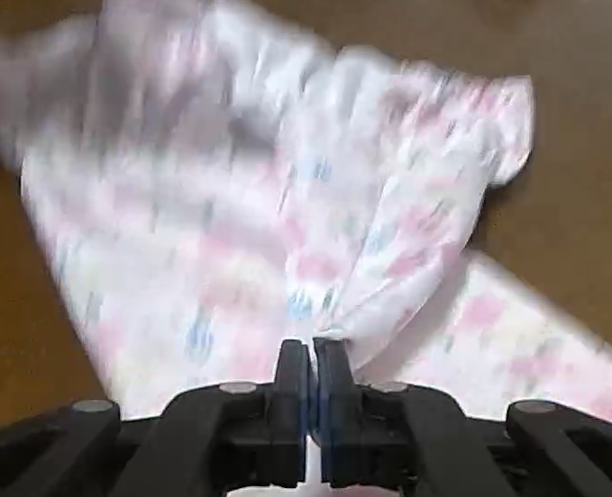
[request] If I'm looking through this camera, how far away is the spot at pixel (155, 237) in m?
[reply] 0.265 meters.
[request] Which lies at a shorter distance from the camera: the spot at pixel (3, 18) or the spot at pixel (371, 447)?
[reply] The spot at pixel (371, 447).
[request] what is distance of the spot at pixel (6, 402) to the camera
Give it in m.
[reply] 0.203 meters.
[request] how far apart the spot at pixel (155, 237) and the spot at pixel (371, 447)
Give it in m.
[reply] 0.186 meters.
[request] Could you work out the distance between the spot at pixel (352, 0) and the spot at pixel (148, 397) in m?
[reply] 0.389 meters.
